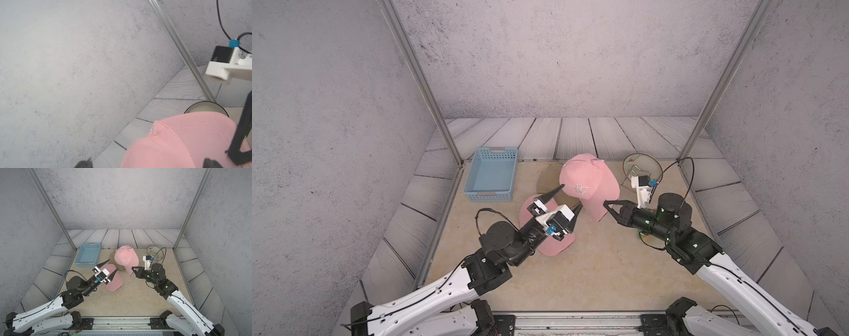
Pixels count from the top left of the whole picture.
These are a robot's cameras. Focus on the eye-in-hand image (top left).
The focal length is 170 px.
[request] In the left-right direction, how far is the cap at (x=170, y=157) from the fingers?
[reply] Right 3.2cm.
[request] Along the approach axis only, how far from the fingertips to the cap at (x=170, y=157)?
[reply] ~7.1cm.
